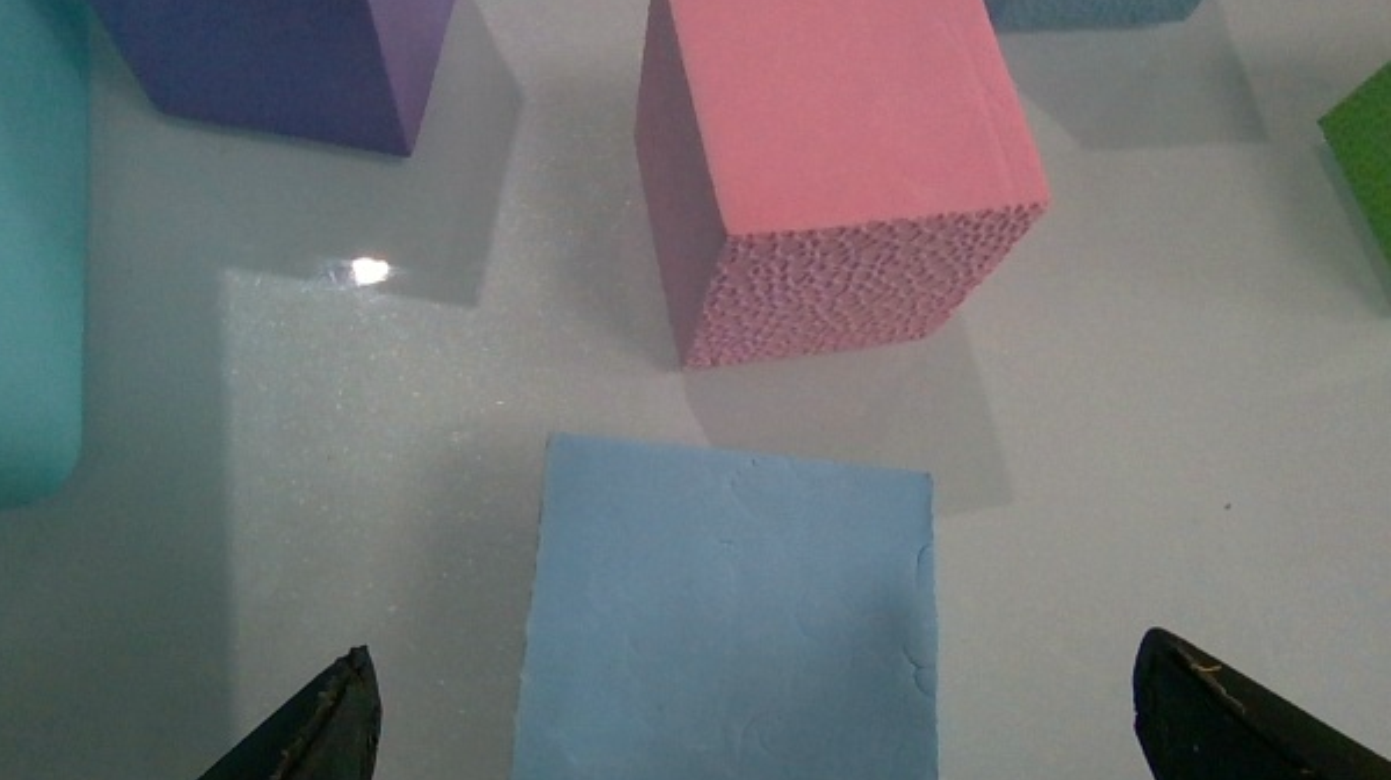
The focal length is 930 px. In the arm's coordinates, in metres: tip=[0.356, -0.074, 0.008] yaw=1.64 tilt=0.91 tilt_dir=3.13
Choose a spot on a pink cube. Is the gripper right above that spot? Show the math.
Pink cube: pixel (834, 133)
Where the gripper would land: (688, 674)
Offset right in the image ~ 0.023 m
Offset up in the image ~ 0.089 m
Image right, in the arm's axes = (cos(yaw), sin(yaw)) = (cos(1.64), sin(1.64)) = (-0.069, 0.998)
Image up, in the arm's axes = (-sin(yaw), cos(yaw)) = (-0.998, -0.069)
Move = offset right * image right + offset up * image up = 0.023 * (-0.069, 0.998) + 0.089 * (-0.998, -0.069) = (-0.090, 0.017) m
Goal = tip + move = (0.356, -0.074) + (-0.090, 0.017) = (0.266, -0.057) m
Length of the move = sqrt((-0.090)**2 + 0.017**2) = 0.092 m
Lined up (within 0.02 m)? 0.092 >= 0.02, so no
